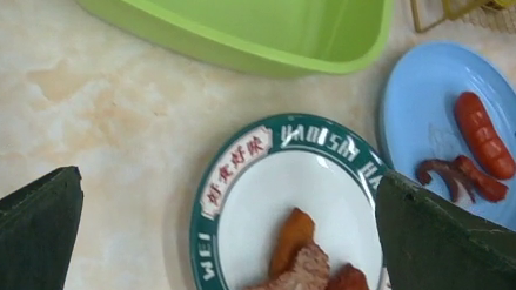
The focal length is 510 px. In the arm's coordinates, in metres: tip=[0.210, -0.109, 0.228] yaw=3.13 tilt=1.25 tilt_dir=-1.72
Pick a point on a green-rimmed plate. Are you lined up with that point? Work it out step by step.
Green-rimmed plate: pixel (296, 163)
Spot straight below the gripper: (92, 249)
Offset right in the image ≈ 0.158 m
Offset up in the image ≈ 0.075 m
Image right, in the arm's axes = (cos(yaw), sin(yaw)) = (cos(3.13), sin(3.13)) = (-1.000, 0.012)
Image up, in the arm's axes = (-sin(yaw), cos(yaw)) = (-0.012, -1.000)
Move = offset right × image right + offset up × image up = 0.158 × (-1.000, 0.012) + 0.075 × (-0.012, -1.000) = (-0.159, -0.073) m
Target = tip + move = (0.210, -0.109) + (-0.159, -0.073) = (0.051, -0.182) m
Length of the move = √((-0.159)² + (-0.073)²) = 0.175 m
Lined up (within 0.02 m)? 0.175 ≥ 0.02, so no
